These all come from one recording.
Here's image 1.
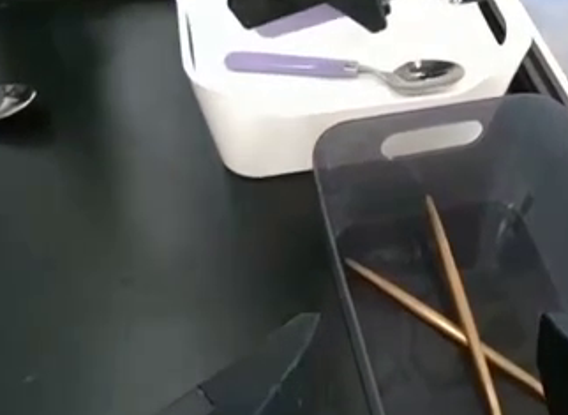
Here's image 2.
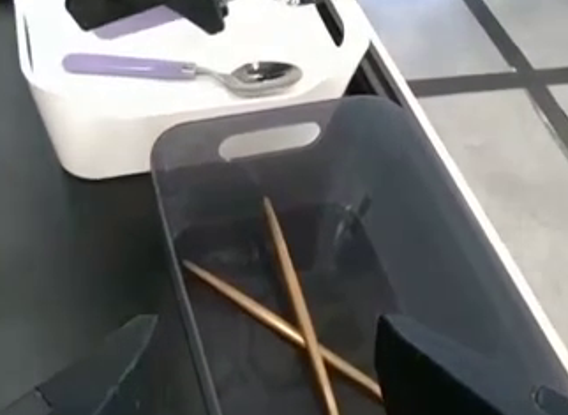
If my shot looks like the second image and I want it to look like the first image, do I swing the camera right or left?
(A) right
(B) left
(B) left
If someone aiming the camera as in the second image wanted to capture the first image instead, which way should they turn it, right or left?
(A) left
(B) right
(A) left
